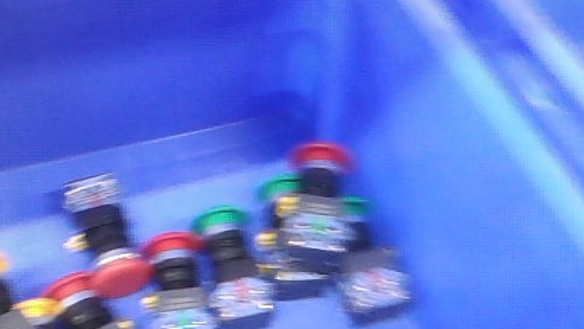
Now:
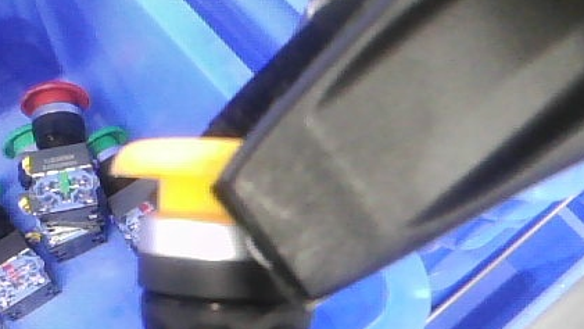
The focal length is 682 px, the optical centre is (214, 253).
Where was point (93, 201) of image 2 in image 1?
[338, 250]
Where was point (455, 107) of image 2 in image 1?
out of view
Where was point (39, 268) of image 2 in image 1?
[267, 295]
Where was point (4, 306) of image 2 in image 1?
[225, 317]
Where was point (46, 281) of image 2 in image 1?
[269, 308]
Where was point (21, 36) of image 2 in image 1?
[291, 110]
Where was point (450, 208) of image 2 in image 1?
moved
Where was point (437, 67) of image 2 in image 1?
out of view
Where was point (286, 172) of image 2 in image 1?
out of view
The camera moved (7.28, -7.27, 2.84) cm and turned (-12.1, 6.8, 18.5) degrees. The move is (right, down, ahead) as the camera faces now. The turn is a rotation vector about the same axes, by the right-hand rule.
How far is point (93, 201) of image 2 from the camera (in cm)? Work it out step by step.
In image 1: (338, 250)
Lens distortion: small
With the camera's turn undone = (338, 250) rotated by (12.1, -6.8, -18.5) degrees = (228, 80)
Shift in x = 228 - 93 = 135 px
Pixels from centre = 228 - 214 = 14 px
Depth = (focal length · move right - pixels from centre · move ahead) / shift = (682 · 7.28 - 14 · 2.84) / 135 = (4964.96 - 39.76) / 135 = 4925.2 / 135 = 36.5 cm
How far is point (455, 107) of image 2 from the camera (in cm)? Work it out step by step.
In image 1: out of view, so can't triangulate
Estimated depth ≈ 10.7 cm
